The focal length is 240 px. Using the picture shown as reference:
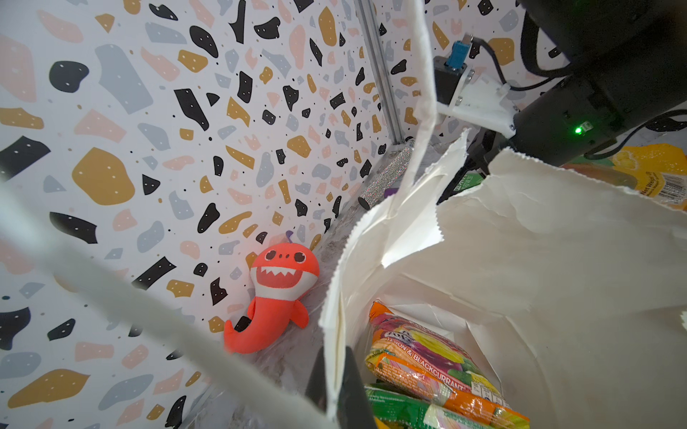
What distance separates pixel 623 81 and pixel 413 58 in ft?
1.807

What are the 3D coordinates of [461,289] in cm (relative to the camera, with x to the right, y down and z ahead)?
(12.7, 6.1, 24.9)

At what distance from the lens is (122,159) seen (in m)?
0.320

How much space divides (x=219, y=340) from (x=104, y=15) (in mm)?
475

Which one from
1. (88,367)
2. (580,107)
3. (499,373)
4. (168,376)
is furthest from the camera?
(168,376)

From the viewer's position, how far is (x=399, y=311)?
301 mm

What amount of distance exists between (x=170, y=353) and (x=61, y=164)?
0.960 feet

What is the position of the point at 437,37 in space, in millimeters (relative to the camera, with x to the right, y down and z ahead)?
(229, -409, 555)

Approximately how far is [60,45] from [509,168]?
46.3 centimetres

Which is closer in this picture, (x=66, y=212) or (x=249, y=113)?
(x=66, y=212)

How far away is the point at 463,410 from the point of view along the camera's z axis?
0.609ft

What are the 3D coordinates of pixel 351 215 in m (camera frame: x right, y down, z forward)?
(0.030, -0.024, 0.591)

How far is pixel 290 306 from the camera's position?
16.76 inches

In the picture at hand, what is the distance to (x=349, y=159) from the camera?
2.123ft

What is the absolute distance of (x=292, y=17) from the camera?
0.468 metres

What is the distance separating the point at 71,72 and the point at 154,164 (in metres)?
0.117

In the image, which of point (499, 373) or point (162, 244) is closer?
point (499, 373)

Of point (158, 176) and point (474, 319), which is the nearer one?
point (474, 319)

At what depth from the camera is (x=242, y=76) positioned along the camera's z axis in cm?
41.7

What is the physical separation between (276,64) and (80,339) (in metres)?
0.504

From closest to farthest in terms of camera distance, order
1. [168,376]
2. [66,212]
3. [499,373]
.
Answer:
[499,373] → [66,212] → [168,376]

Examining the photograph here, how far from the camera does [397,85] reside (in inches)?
26.59

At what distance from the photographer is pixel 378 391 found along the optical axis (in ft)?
0.639
